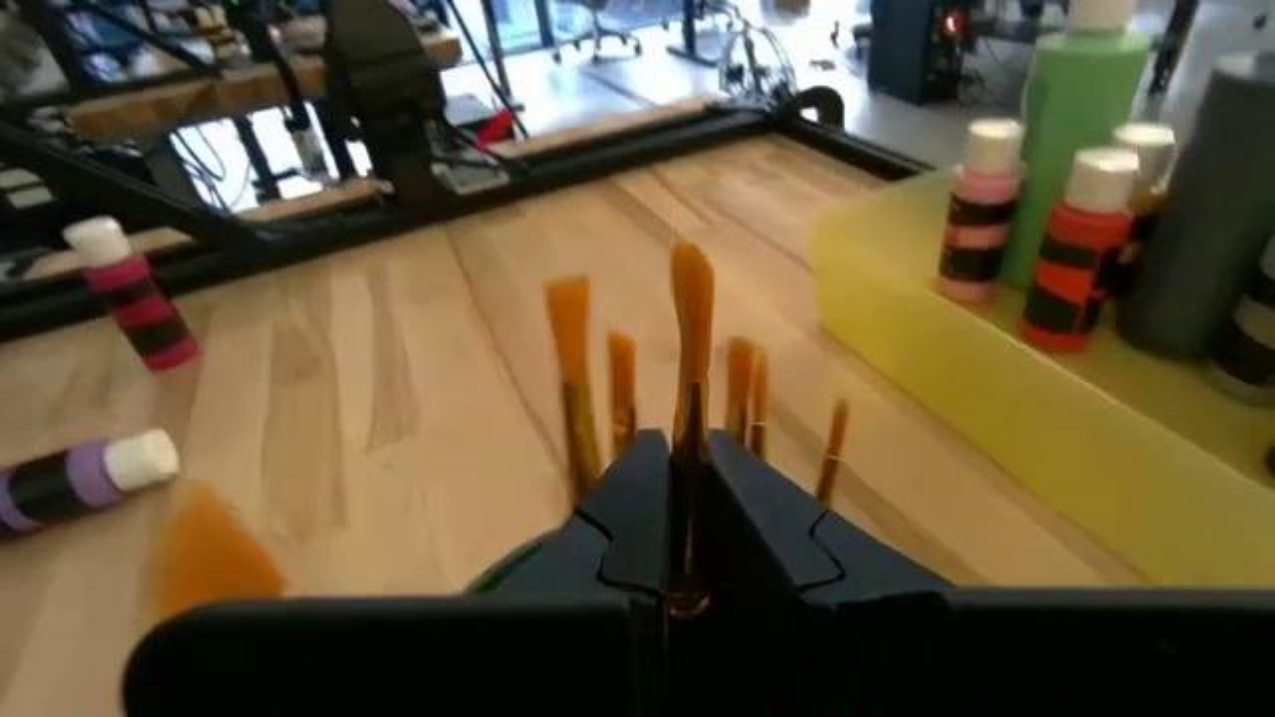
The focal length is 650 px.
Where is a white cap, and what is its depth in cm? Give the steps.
Position in the image: (144, 461)
Edge pixels: (134, 437), (149, 485)
Size in the image = sqrt((149 - 134)^2 + (485 - 437)^2) = 50 px
Physical size: about 2.5 cm
Distance = focal length * physical size / size in the image = 650 * 2.5 / 50 = 32.5 cm
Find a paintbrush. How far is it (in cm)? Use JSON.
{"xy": [829, 467], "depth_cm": 29.6}
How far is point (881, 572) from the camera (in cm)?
6.0
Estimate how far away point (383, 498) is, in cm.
31.4
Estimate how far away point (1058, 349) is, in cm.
33.9
